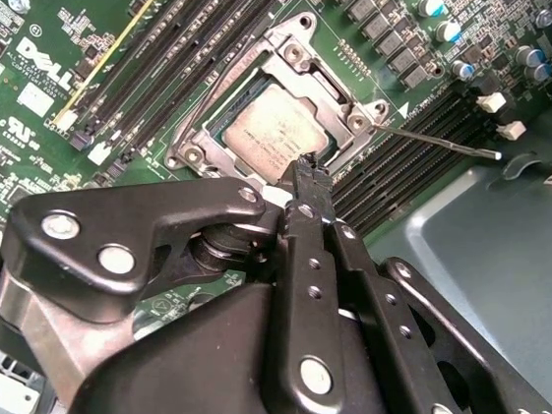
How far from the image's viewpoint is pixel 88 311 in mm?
68

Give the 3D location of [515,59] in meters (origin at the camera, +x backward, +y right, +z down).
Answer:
(-0.188, 0.117, -0.072)

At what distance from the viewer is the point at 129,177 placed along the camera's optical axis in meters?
0.21

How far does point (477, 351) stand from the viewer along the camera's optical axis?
0.323 feet

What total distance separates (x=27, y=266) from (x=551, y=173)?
8.13 inches

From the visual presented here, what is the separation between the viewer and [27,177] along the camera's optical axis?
0.670 feet

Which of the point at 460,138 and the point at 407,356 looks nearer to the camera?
the point at 407,356

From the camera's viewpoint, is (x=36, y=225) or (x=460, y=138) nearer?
(x=36, y=225)

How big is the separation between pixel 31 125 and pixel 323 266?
171mm

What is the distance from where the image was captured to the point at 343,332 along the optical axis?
0.291 feet

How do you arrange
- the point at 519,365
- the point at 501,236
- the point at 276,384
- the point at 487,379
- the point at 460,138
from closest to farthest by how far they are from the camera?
the point at 276,384
the point at 487,379
the point at 519,365
the point at 501,236
the point at 460,138

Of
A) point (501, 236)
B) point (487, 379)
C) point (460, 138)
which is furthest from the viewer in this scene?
point (460, 138)

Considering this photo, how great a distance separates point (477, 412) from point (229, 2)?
6.76 inches

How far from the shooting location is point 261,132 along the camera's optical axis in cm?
19.1

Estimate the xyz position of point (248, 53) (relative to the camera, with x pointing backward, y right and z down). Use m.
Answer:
(-0.179, -0.013, -0.071)

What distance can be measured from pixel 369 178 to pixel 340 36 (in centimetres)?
7.5

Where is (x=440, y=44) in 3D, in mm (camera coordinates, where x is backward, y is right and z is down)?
(-183, 78, -77)

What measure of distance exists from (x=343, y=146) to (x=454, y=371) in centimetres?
12.2

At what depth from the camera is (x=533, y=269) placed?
159 mm

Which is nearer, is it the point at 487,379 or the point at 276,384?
the point at 276,384

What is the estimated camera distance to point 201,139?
0.628 ft

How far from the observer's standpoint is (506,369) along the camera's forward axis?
0.316 ft

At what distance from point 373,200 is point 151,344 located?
0.17m
